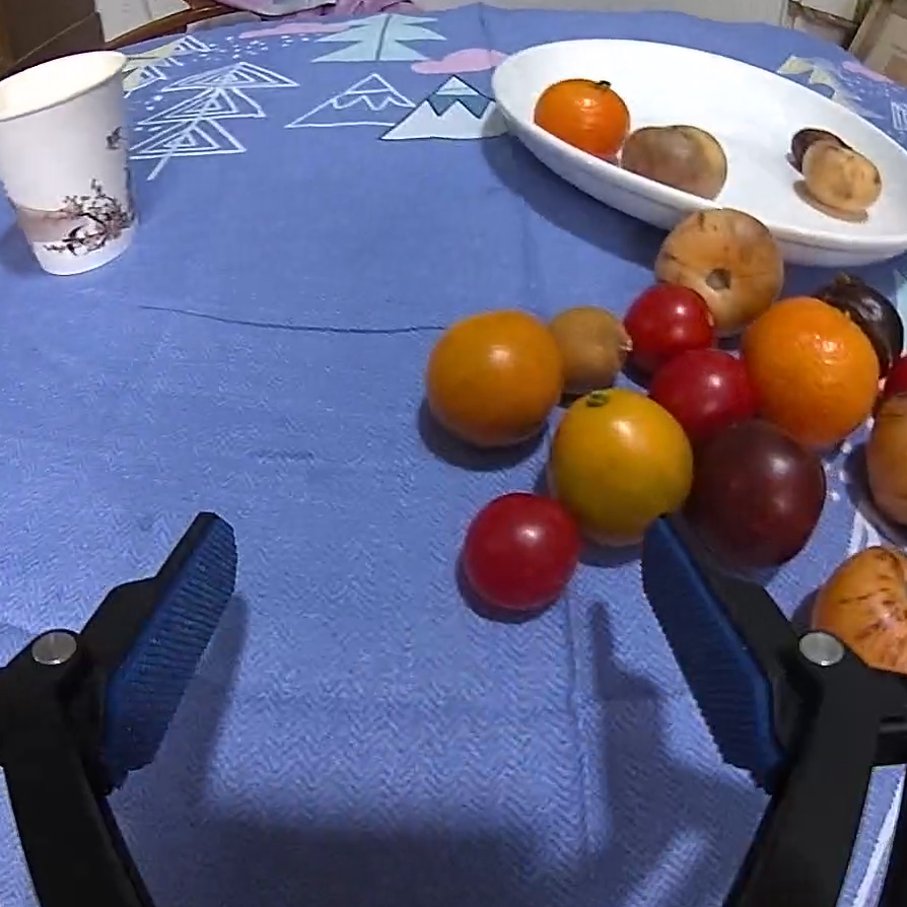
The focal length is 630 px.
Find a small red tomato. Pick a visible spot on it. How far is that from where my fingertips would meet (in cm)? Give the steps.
Where the fingertips would meet: pixel (436, 524), depth ≈ 13.1 cm
Small red tomato: pixel (519, 551), depth ≈ 13.2 cm
Forward = object depth - fingertip depth = 13.2 - 13.1 = 0.1 cm
Right of the fingertips ≈ 1.8 cm
Down from the fingertips ≈ 0.7 cm
Total distance = sqrt(forward^2 + right^2 + down^2) = sqrt(0.1^2 + 1.8^2 + 0.7^2) = 1.9 cm
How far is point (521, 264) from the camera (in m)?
0.244
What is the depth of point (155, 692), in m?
0.074
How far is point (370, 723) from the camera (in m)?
0.121
